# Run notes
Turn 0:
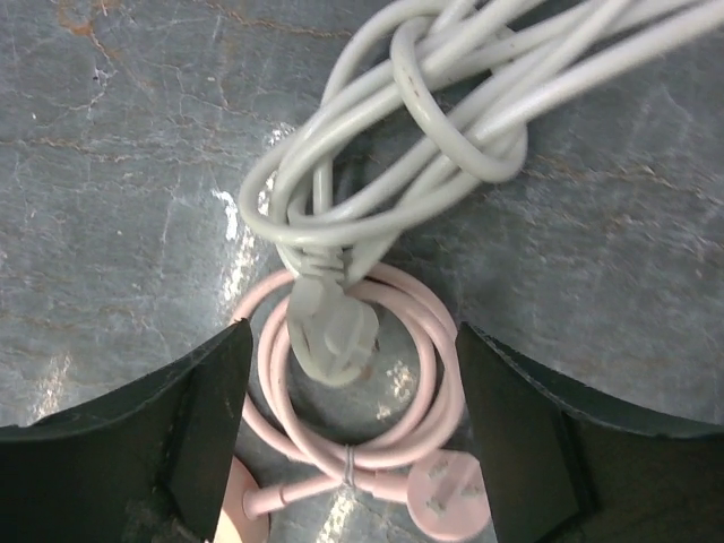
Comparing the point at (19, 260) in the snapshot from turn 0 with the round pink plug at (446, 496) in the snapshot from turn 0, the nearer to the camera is the round pink plug at (446, 496) in the snapshot from turn 0.
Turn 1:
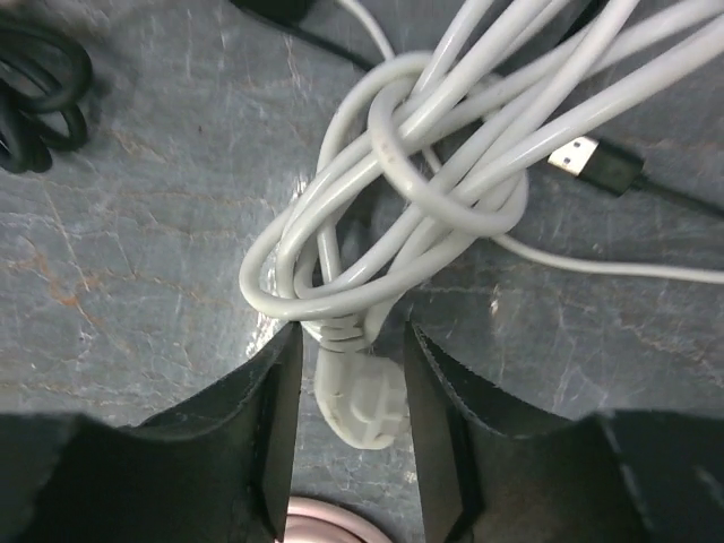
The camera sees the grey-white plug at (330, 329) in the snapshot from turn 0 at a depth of 16 cm.
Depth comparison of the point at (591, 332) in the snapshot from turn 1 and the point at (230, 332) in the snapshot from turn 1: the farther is the point at (230, 332) in the snapshot from turn 1.
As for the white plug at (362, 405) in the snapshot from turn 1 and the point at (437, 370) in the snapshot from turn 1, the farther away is the white plug at (362, 405) in the snapshot from turn 1.
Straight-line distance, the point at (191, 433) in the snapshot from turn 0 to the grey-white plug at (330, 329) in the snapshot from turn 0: 7 cm.
